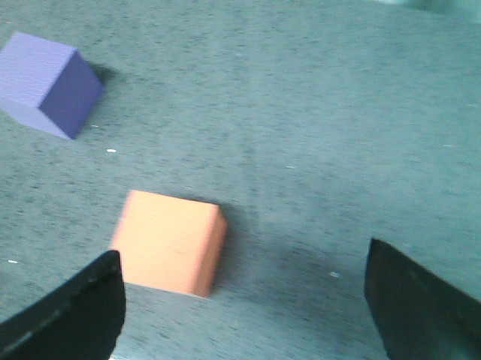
Prompt: If the picture were flipped upside down, would the purple cube at (49, 83) be above the orange cube at (169, 241)?
(A) no
(B) yes
Response: (A)

Prompt: If this photo were flipped vertically, would the purple cube at (49, 83) appear on the left or right side of the gripper?
(A) left
(B) right
Response: (A)

Prompt: With x increasing toward the image's left edge, which of the purple cube at (49, 83) or the orange cube at (169, 241) has the smaller x?
(A) the purple cube
(B) the orange cube
Response: (B)

